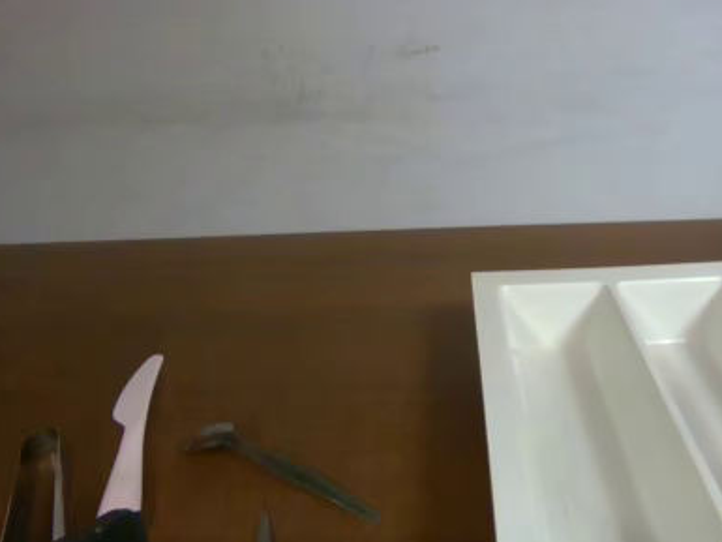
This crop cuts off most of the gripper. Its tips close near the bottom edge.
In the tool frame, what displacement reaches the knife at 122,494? left: 17.3 cm, down: 15.4 cm, forward: 18.2 cm
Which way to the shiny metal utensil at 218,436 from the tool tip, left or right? left
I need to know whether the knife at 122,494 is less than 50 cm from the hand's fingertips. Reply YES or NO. YES
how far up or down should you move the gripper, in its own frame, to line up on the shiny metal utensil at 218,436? down: 14.7 cm
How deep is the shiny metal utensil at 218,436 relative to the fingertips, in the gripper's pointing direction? around 22.5 cm
